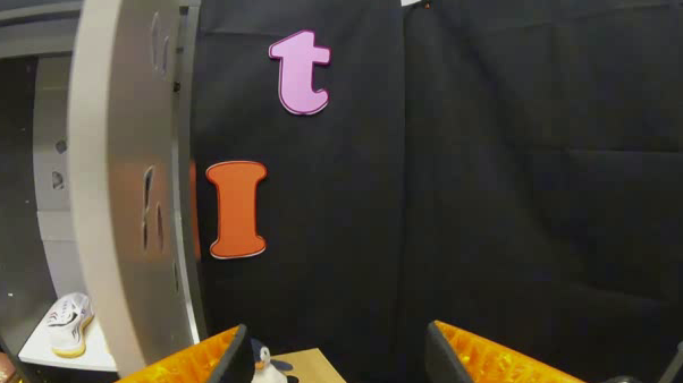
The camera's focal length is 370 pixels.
Query: Distance from camera: which is greater, the white shoe near (68, 322) or the small penguin toy near (267, 379)?
Result: small penguin toy
Query: What's the distance from my viewpoint to the spot at pixel (44, 180), in centimetres? Roughly is fine. Just the number.
Result: 60
Query: Tell me which of the spot at pixel (344, 299) and the spot at pixel (567, 17) sits nearer to the lens.
Result: spot at pixel (567, 17)
